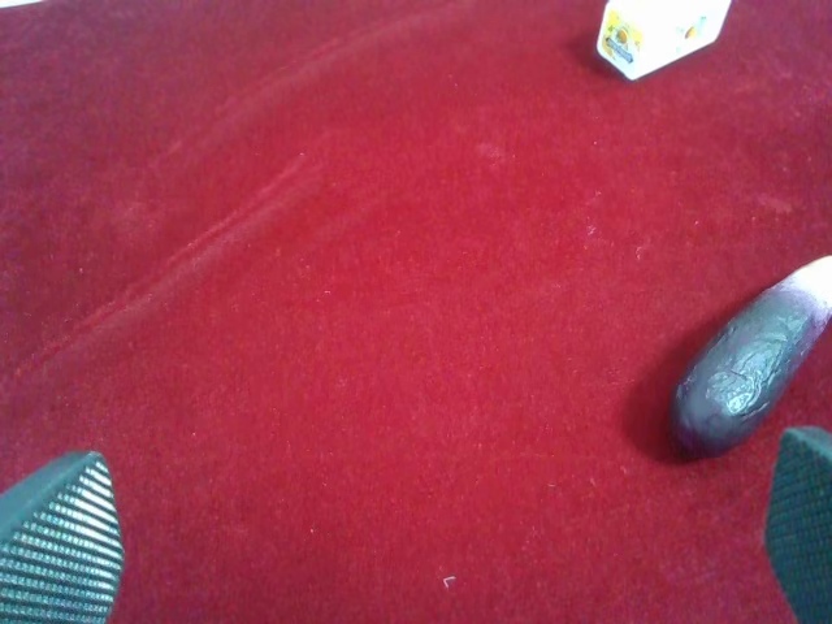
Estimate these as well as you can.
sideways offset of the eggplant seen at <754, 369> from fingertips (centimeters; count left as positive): -15.4
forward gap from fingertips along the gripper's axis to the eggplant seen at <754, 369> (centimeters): 22.7
